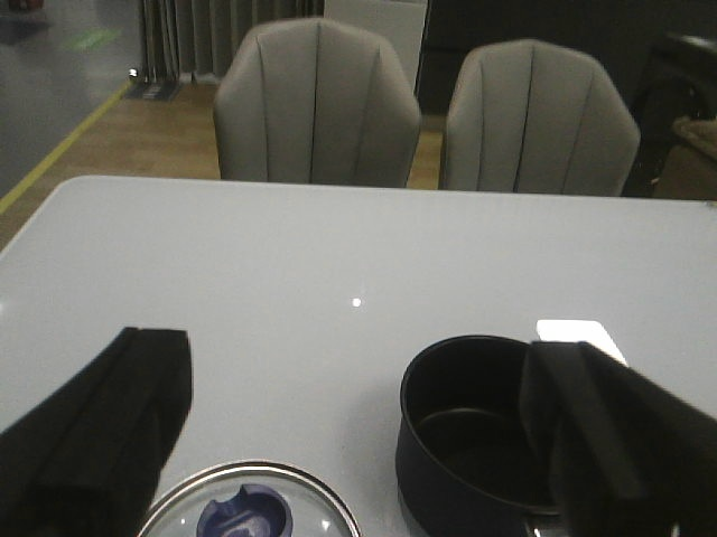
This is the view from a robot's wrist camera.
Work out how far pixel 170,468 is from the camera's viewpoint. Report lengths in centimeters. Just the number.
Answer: 45.2
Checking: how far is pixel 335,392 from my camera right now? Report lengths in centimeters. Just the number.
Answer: 53.7
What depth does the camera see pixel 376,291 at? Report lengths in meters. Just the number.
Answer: 0.692
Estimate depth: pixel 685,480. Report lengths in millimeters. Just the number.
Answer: 72
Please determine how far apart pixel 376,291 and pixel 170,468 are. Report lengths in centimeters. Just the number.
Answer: 32.2
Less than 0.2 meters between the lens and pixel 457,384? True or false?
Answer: false
